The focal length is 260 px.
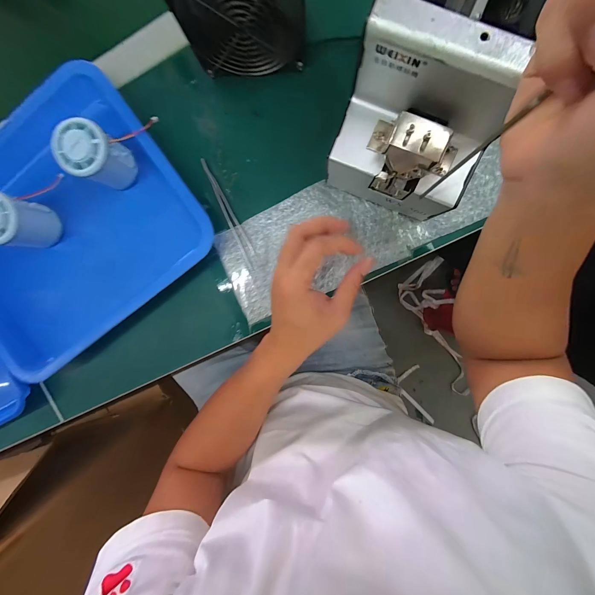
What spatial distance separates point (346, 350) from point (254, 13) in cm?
44.8

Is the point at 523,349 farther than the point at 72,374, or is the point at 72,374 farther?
the point at 72,374

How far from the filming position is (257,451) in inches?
12.72

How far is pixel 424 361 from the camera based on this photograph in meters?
1.032

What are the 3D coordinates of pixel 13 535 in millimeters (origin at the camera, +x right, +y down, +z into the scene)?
(-376, 316, 339)

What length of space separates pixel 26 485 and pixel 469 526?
56.4 centimetres

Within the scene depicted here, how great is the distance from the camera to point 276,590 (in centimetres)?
17.1

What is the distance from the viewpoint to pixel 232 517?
0.739ft

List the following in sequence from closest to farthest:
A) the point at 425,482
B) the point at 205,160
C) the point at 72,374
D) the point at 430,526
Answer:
the point at 430,526, the point at 425,482, the point at 205,160, the point at 72,374

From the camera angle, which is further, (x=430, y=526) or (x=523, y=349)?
(x=523, y=349)

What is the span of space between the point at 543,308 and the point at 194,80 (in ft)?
1.428

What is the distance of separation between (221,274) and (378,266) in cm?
20.1

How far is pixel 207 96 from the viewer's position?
312 mm

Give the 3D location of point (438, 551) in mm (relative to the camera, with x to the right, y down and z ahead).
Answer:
(93, 168, 169)

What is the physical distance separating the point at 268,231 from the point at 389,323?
92.1 cm

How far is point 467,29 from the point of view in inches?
6.00

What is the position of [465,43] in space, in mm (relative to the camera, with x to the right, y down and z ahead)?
(101, -152, 154)

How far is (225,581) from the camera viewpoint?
0.182 metres

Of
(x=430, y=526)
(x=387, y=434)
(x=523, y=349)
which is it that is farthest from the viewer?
(x=387, y=434)

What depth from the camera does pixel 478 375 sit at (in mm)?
273

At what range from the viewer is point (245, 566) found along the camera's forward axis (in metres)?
0.189

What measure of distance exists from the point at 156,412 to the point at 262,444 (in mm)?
446

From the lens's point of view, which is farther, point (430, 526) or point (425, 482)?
point (425, 482)
